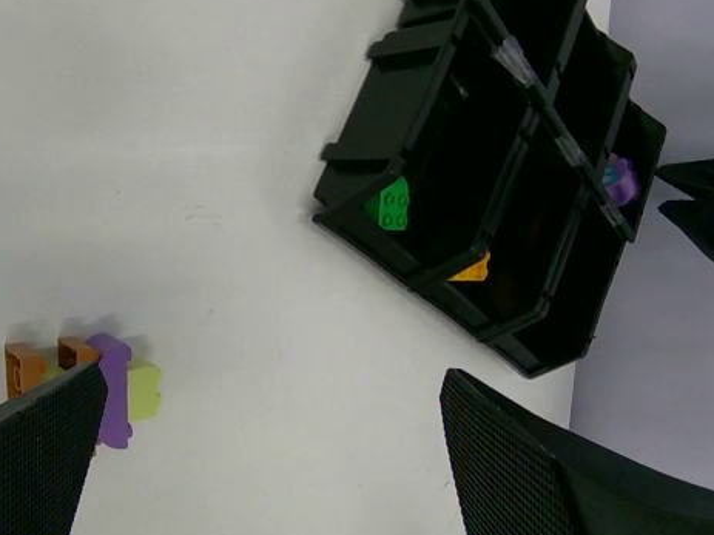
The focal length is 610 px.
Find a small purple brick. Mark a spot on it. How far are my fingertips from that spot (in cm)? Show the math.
Where the fingertips would meet: at (270, 374), depth ≈ 14.9 cm
Small purple brick: at (116, 353), depth ≈ 34.1 cm
Forward = object depth - fingertip depth = 34.1 - 14.9 = 19.2 cm
Right of the fingertips ≈ -9.5 cm
Down from the fingertips ≈ 1.1 cm
Total distance = √(forward² + right² + down²) = √(19.2² + (-9.5)² + 1.1²) = 21.4 cm
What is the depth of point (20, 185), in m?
0.322
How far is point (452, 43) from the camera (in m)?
0.409
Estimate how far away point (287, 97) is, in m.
0.425
